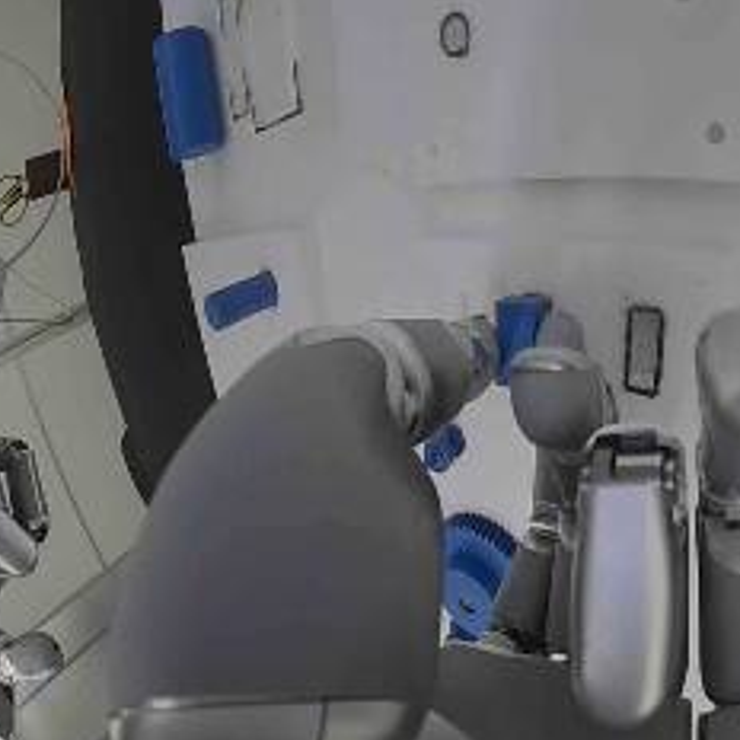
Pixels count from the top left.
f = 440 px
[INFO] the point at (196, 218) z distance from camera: 11.5 in
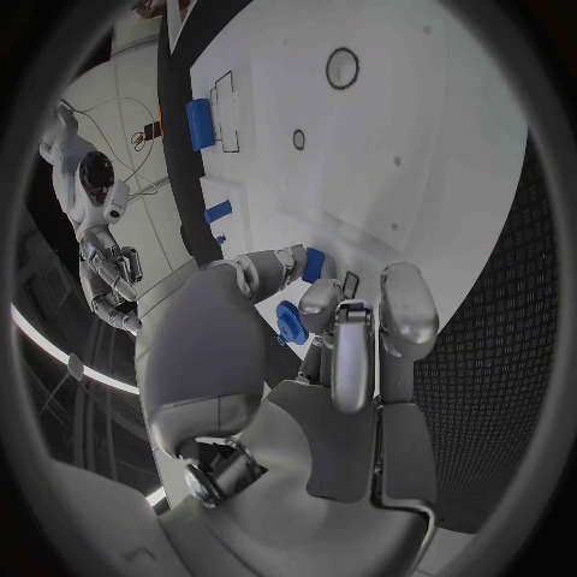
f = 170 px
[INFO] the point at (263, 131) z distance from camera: 4.7 in
